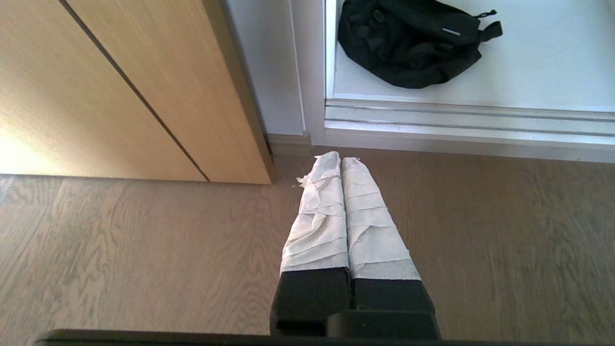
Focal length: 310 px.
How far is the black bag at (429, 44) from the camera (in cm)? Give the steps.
Physical size ~ 34.9 cm
Endpoints: (341, 44), (479, 44)
Size in the image = 479 - 341 = 138 px
Distance from the camera = focal length * physical size / size in the image = 310 * 34.9 / 138 = 78.4 cm
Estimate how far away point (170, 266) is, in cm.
70.7
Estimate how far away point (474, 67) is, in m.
0.822
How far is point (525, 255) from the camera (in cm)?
69.3
